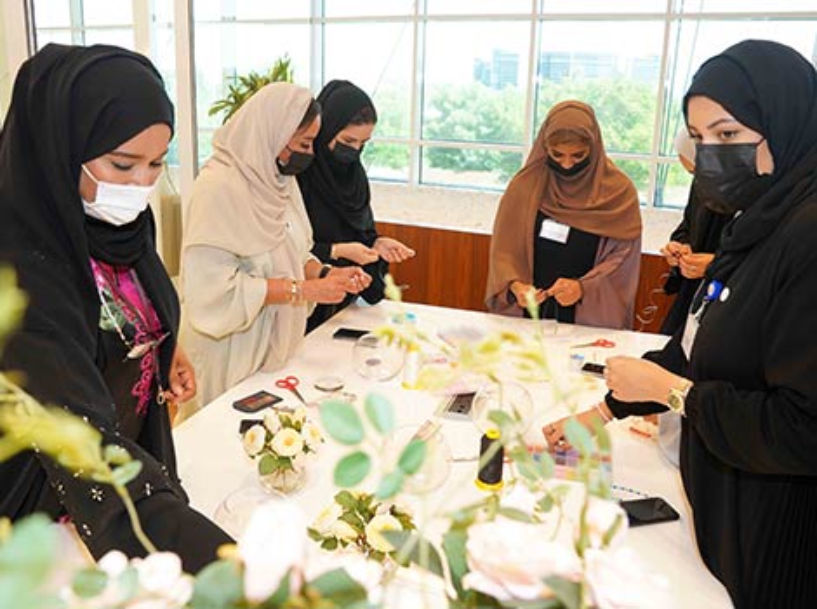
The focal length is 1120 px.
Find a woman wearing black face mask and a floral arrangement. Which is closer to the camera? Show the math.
Woman wearing black face mask: at (254, 244), depth ≈ 289.3 cm
Floral arrangement: at (360, 524), depth ≈ 183.1 cm
Compare the depths: 183.1 < 289.3
Closer: floral arrangement
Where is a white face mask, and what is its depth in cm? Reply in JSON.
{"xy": [117, 200], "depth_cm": 205.5}
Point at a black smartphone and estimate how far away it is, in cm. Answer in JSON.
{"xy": [649, 510], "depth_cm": 220.8}
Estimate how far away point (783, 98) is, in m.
2.13
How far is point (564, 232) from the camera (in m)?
3.55
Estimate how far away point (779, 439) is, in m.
1.96
